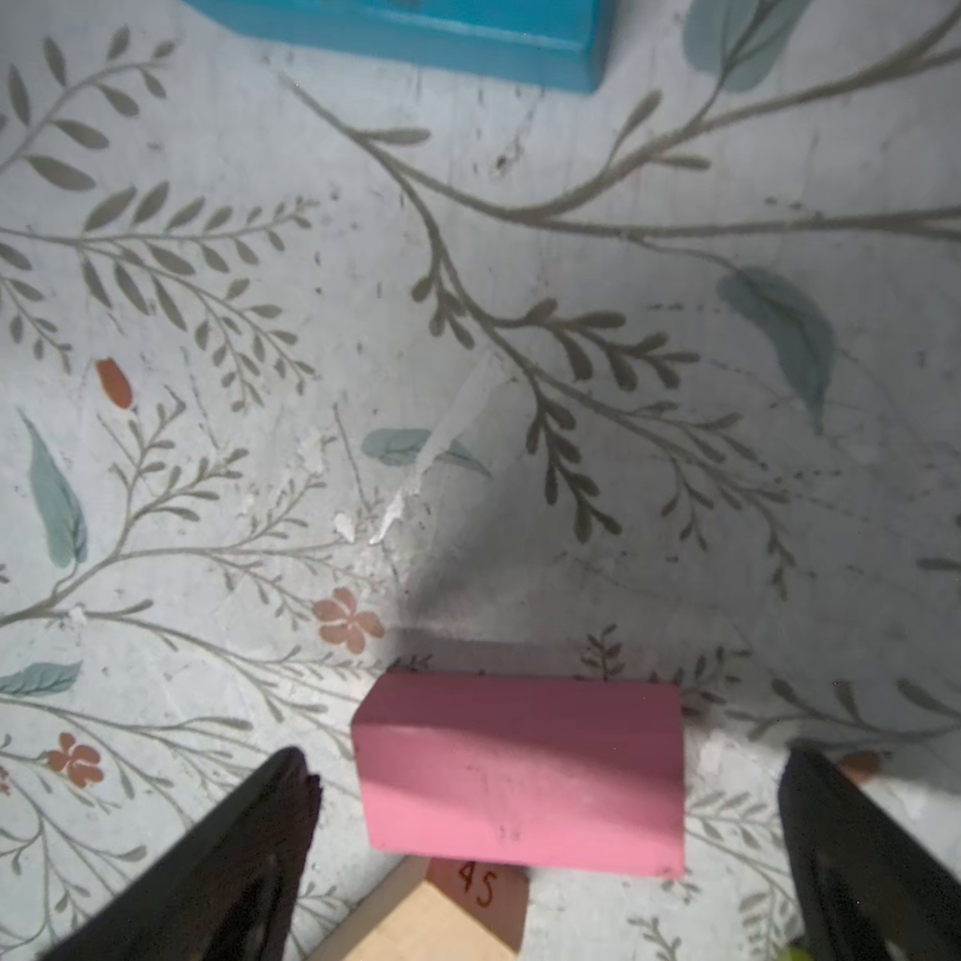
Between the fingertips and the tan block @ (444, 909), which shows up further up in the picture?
the fingertips
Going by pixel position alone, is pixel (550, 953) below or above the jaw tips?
below
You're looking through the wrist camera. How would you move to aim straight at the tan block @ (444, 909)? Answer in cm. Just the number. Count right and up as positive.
(-2.2, -3.4)
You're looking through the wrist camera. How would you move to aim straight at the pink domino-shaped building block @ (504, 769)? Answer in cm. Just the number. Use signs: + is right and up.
(-0.9, 0.3)
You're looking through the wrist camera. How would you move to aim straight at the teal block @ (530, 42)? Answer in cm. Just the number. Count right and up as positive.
(-0.4, 10.3)
